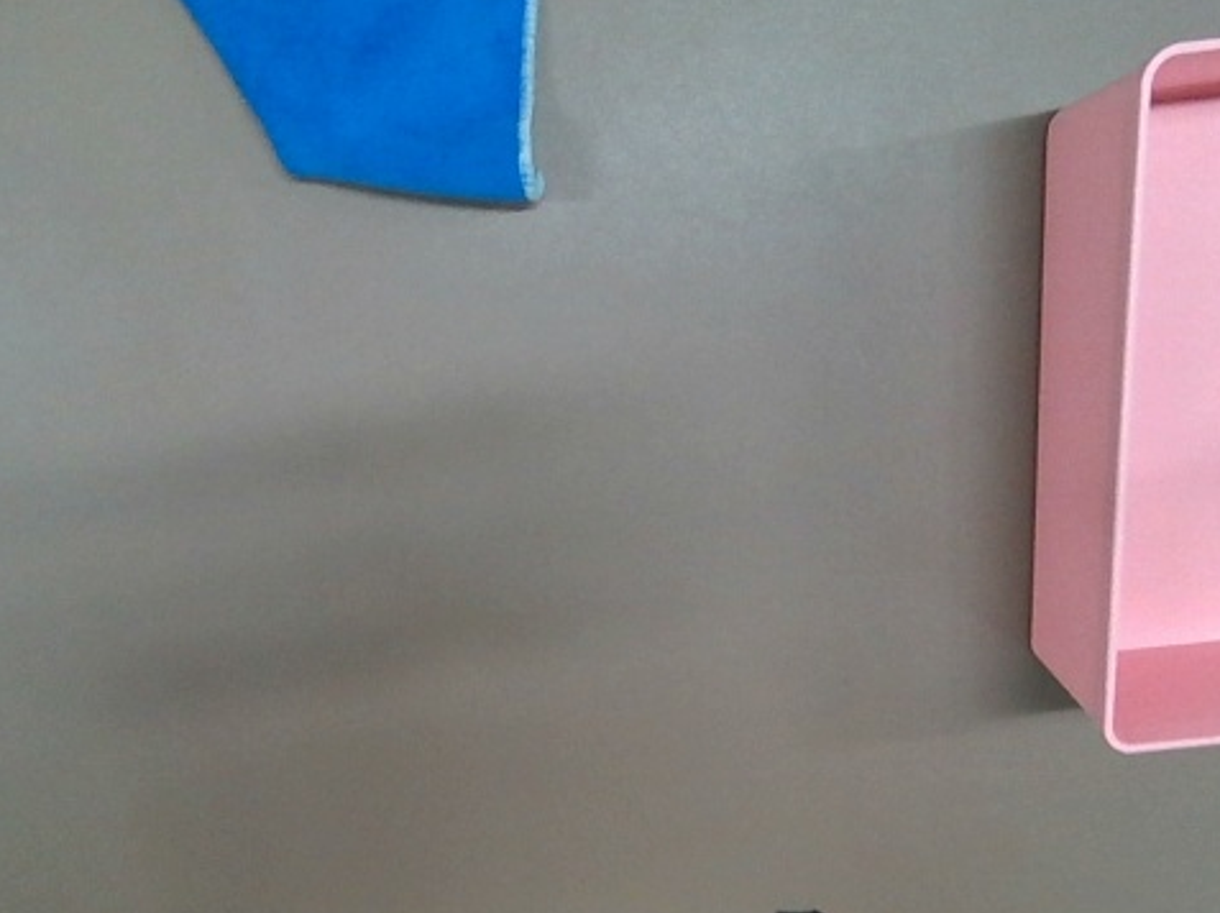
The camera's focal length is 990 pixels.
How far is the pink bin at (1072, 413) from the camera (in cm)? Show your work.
Real span ≈ 32.2 cm
Opposite edges: (1198, 42), (1198, 745)
Apparent span = 745 − 42 = 703 px
Distance = focal length × real span / apparent span = 990 × 32.2 / 703 = 45.3 cm
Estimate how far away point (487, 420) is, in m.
0.54
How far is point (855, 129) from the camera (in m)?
0.50
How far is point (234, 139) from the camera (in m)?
0.50
